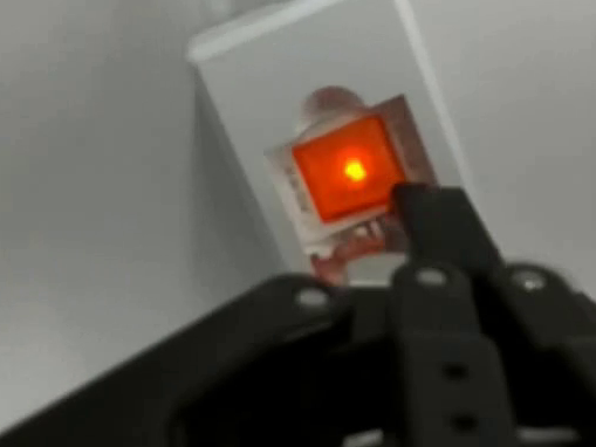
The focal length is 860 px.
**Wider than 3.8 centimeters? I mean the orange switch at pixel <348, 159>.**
No

